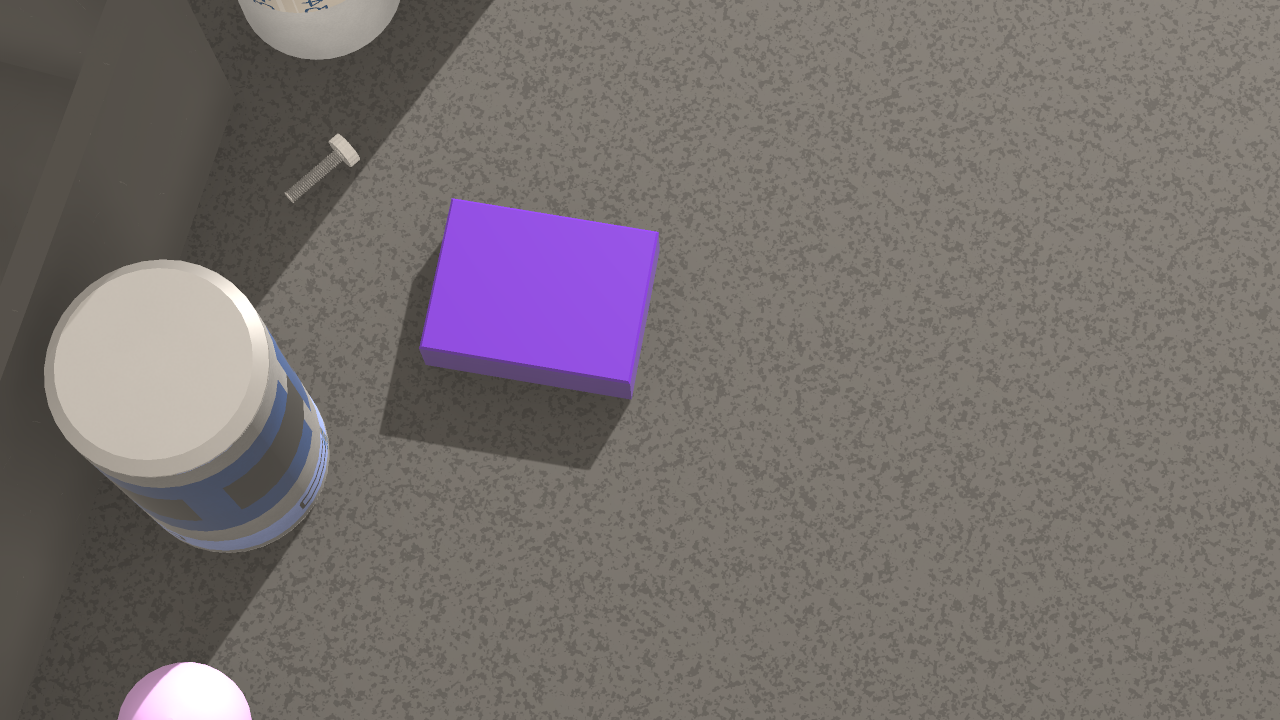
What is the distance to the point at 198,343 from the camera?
654 millimetres

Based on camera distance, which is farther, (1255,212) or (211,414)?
(1255,212)

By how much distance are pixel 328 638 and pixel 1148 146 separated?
0.333 meters

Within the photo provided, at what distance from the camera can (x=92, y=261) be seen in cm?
70.5

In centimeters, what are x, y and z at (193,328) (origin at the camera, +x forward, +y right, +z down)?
(65.5, -13.0, -0.9)

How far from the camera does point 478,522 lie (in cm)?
76.2

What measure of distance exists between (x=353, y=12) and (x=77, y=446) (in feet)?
0.683

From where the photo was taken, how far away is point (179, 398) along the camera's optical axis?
650 mm

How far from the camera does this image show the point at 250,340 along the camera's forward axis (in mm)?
654

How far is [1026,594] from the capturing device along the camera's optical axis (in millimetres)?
751

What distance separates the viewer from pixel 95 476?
0.762m

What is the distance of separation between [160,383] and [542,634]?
169mm

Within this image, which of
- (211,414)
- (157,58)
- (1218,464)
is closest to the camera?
(211,414)

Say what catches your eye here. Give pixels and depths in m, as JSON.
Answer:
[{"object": "bolt", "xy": [325, 166], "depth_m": 0.791}, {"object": "can", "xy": [187, 405], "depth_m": 0.649}]

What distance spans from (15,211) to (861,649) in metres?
0.333

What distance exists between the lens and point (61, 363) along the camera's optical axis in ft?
2.144

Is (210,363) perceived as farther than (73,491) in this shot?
No

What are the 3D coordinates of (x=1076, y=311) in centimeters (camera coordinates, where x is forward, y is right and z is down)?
(77.8, 15.1, -1.7)
